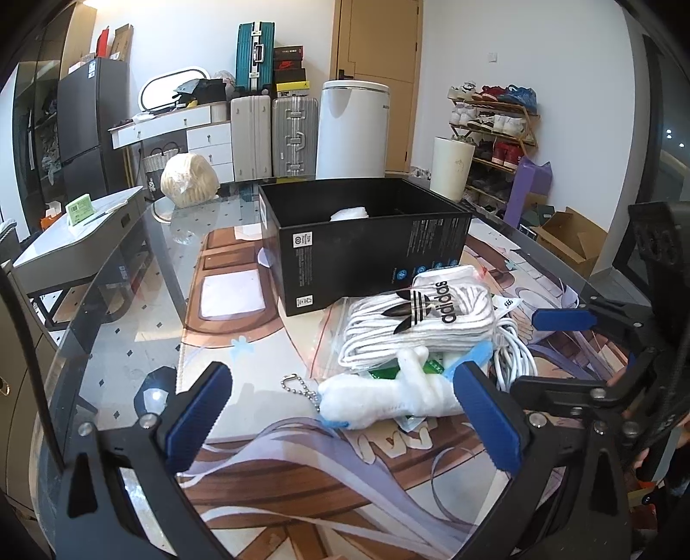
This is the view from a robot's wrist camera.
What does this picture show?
It shows a gripper's view of a cluttered tabletop with an open black box, white laces and a soft toy, in a room with suitcases and a shoe rack.
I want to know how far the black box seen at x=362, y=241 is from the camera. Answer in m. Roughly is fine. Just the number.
0.19
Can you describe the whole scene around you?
I'm over a glass table with a colorful illustrated mat, where an open black box sits behind bundled white laces in a clear bag and a white plush toy. Behind the table are suitcases, a white cylindrical appliance, a wooden door and a rack full of shoes. A dark fridge and a white desk with a mirror stand toward the left.
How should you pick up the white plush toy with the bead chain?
Grip it gently around its soft body and lift slowly, so the chain doesn't snag on the things beside it.
